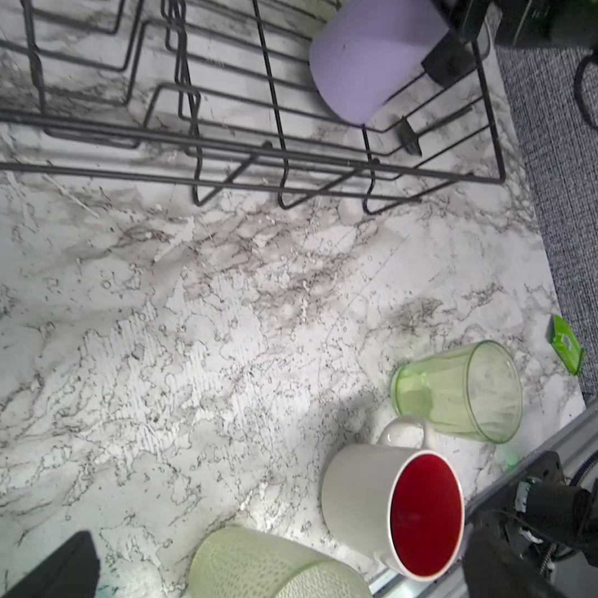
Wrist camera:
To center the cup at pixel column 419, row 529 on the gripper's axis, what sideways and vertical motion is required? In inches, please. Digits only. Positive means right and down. +4.7, +7.1
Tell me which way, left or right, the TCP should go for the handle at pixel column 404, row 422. right
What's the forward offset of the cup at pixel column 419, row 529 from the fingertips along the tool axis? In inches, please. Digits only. 5.6
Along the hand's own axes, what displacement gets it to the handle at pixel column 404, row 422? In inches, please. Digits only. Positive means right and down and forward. +4.6, +4.9, +8.0
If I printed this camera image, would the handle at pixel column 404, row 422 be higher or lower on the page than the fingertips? higher
